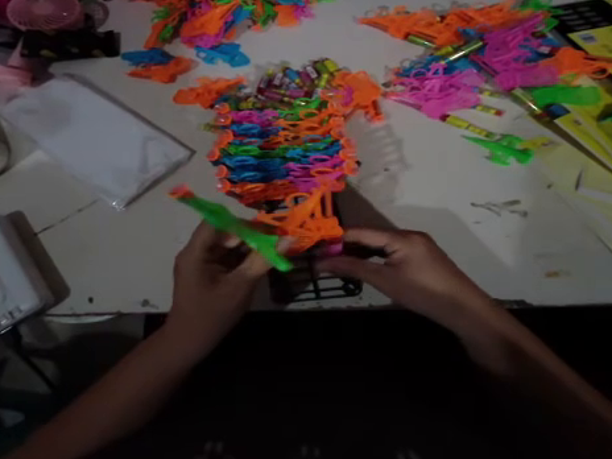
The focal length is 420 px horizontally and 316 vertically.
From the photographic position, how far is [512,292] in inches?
17.04

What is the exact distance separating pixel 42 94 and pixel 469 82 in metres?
0.55

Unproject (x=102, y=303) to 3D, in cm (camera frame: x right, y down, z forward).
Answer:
(-20.5, 9.6, 44.2)

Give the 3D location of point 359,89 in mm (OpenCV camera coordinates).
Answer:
(66, -215, 466)

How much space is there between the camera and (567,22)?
0.50 m

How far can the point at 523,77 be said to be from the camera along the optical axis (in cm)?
45.8

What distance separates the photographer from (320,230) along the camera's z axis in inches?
12.45

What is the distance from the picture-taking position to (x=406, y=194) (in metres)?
0.46

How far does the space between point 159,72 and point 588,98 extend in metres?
0.52

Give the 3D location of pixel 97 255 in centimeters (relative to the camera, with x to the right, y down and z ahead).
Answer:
(-22.2, 3.7, 45.1)

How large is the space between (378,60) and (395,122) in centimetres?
12.5

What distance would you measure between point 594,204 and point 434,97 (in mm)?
211

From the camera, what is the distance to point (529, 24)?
436mm

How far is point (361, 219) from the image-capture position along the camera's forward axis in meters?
0.45

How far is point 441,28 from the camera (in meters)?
0.48

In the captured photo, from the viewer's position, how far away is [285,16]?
520 millimetres

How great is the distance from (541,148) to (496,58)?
143 millimetres
